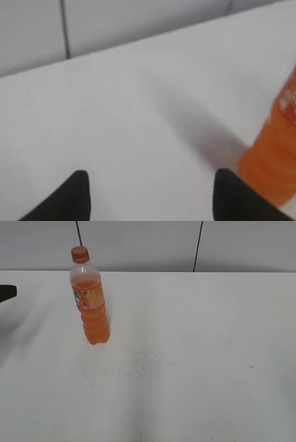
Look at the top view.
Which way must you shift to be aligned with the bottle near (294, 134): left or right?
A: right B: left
A: right
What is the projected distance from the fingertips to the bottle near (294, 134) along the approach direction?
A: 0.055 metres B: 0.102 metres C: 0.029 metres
B: 0.102 metres
